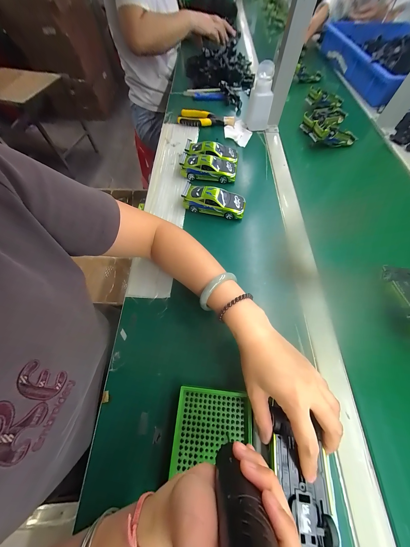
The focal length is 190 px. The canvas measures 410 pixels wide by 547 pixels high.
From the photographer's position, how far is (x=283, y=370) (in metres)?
0.192

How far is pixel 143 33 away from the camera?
1.953ft

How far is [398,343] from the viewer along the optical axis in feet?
1.570

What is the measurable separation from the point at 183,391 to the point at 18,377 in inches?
6.55

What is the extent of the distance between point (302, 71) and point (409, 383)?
0.976m

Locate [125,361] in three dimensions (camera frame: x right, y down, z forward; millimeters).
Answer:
(-117, 130, 277)

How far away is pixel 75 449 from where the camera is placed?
0.703 feet

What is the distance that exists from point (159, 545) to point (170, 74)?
1.315m

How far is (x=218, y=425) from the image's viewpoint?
0.232m

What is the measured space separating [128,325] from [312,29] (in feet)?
4.766

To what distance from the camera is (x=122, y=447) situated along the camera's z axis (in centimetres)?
22.7

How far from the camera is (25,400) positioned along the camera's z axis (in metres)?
0.155

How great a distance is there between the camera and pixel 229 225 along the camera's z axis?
0.606 metres

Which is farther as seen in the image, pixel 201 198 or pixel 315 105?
pixel 315 105

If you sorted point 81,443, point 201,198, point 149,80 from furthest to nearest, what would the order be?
point 149,80 > point 201,198 > point 81,443

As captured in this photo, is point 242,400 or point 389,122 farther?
point 389,122

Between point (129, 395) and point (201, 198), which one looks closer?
point (129, 395)

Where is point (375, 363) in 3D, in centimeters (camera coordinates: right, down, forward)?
(45.9, 24.1, 50.3)

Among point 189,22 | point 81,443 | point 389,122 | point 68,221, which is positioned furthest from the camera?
point 189,22

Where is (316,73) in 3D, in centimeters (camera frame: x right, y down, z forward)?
(39.6, -71.3, 66.7)

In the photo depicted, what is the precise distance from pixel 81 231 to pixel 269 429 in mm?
304

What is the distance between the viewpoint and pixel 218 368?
0.275 metres

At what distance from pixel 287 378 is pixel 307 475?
0.279 feet
